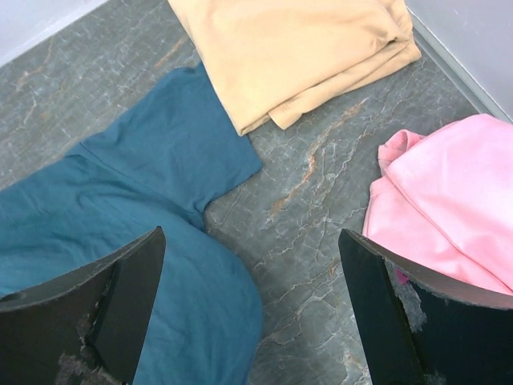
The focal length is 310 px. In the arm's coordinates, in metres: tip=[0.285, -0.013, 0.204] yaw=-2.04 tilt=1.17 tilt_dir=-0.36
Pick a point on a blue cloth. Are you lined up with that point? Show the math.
Blue cloth: at (148, 172)
Where the gripper would land if it went straight down: (295, 263)
Gap right in the picture ≈ -0.178 m
Gap up in the picture ≈ 0.115 m
Picture right, in the arm's axes = (cos(yaw), sin(yaw)) = (cos(-2.04), sin(-2.04)) = (-0.452, -0.892)
Picture up, in the arm's axes = (-sin(yaw), cos(yaw)) = (0.892, -0.452)
Move = gap right * picture right + gap up * picture up = -0.178 * (-0.452, -0.892) + 0.115 * (0.892, -0.452) = (0.183, 0.107) m
Goal = tip + move = (0.285, -0.013) + (0.183, 0.107) = (0.468, 0.094) m
Distance to move = sqrt(0.183^2 + 0.107^2) = 0.212 m
Lined up (within 0.02 m)? 0.212 >= 0.02, so no
